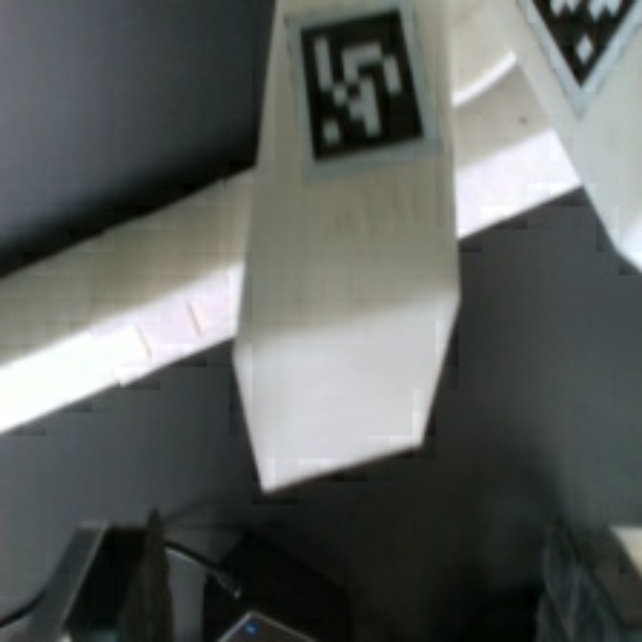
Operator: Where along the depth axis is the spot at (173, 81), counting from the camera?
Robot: 16.5 cm
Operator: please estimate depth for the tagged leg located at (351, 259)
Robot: 7.3 cm
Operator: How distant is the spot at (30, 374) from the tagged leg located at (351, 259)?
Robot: 15.4 cm
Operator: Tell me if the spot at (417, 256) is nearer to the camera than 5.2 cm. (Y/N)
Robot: N
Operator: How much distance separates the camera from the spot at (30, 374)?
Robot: 17.3 cm
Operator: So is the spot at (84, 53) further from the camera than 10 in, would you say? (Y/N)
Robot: N
